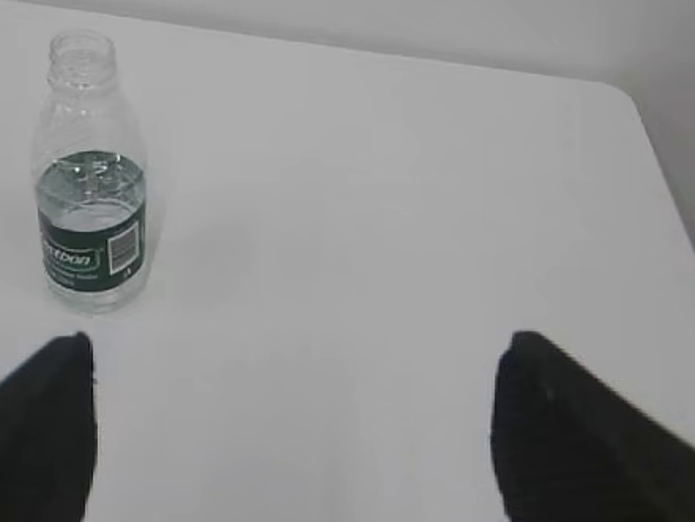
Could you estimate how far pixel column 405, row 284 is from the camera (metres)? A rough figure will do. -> 0.51 metres
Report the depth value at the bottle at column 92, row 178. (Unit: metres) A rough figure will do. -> 0.38 metres
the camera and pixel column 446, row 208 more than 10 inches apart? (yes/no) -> Yes
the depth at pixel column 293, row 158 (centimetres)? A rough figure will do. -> 57 centimetres
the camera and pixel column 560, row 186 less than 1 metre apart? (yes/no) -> Yes
